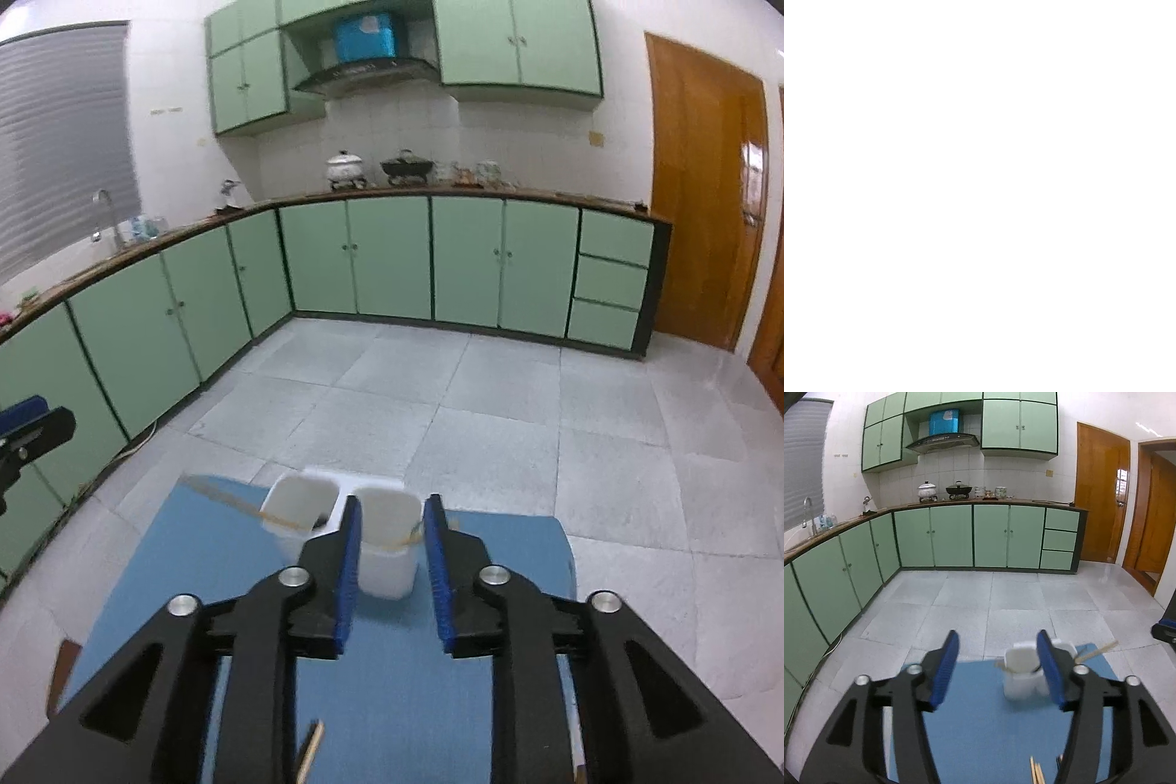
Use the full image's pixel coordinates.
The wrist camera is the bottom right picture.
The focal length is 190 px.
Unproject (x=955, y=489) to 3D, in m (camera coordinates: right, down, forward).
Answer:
(-0.289, -1.094, 1.860)

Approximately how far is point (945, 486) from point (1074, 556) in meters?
1.834

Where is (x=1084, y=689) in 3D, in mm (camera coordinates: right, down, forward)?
(45, 45, 62)

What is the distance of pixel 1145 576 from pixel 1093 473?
1.704 m

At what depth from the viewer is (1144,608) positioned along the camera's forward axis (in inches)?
53.92

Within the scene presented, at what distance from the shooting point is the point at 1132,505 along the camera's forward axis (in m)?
1.796

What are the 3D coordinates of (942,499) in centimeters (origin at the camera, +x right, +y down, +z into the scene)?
(-52.0, -117.4, 223.4)

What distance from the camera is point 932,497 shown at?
6.476ft

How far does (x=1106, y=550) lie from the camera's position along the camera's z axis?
7.533ft

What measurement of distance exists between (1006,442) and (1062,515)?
97.1 cm

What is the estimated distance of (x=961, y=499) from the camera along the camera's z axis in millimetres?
1895

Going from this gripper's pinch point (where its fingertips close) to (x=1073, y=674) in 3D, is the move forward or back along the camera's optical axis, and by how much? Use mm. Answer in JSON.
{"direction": "back", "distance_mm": 57}

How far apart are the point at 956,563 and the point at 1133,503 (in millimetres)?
2634

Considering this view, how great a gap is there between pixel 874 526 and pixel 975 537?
3.579 feet

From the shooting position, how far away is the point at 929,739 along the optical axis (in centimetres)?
28.3

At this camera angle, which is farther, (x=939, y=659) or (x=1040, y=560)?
(x=1040, y=560)

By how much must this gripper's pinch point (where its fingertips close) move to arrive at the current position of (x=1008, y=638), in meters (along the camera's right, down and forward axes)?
(0.184, 0.307, 1.101)

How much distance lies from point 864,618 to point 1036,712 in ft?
5.182

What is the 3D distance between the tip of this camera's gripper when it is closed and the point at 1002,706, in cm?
32.4

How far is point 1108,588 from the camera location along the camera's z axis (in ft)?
5.684

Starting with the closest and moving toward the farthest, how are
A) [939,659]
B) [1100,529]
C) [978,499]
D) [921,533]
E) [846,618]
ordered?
[939,659] < [846,618] < [978,499] < [921,533] < [1100,529]

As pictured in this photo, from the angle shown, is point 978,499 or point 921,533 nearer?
point 978,499

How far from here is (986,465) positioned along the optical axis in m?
1.957

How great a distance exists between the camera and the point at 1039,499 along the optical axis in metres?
2.099

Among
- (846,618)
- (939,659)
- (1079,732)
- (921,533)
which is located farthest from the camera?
(921,533)

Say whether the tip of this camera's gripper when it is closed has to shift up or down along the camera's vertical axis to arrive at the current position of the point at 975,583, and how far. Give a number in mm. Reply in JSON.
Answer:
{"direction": "up", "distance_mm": 80}
